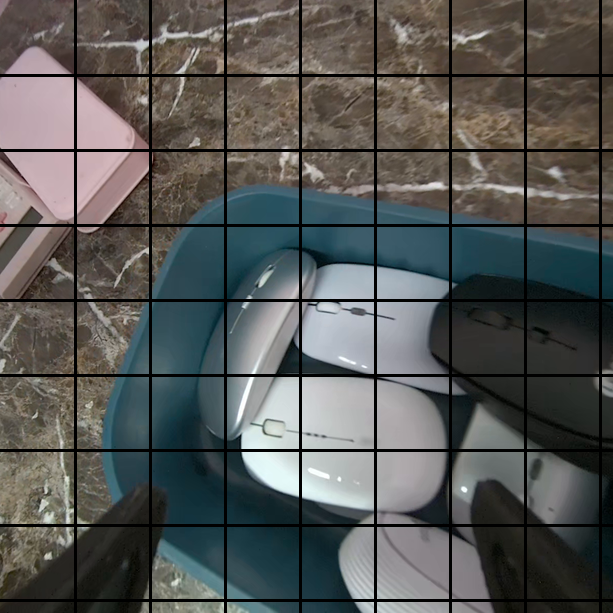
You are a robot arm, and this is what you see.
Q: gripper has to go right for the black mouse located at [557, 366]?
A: yep
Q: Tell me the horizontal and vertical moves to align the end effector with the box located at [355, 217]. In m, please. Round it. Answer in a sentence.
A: Aiming the tool tip at the box located at [355, 217] without moving forward requires 0.02 m to the right and 0.05 m up.
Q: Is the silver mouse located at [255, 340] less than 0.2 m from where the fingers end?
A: yep
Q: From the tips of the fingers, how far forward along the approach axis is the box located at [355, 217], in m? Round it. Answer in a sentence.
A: Looking down the gripper's axis, the fingertips are behind the box located at [355, 217] by 0.11 m.
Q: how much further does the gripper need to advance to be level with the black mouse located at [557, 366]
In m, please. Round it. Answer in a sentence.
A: The approach-axis offset between the TCP and the black mouse located at [557, 366] is 0.05 m.
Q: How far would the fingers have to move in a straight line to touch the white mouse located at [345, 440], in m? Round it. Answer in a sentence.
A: The gap between the jaw tips and the white mouse located at [345, 440] is about 0.07 m.
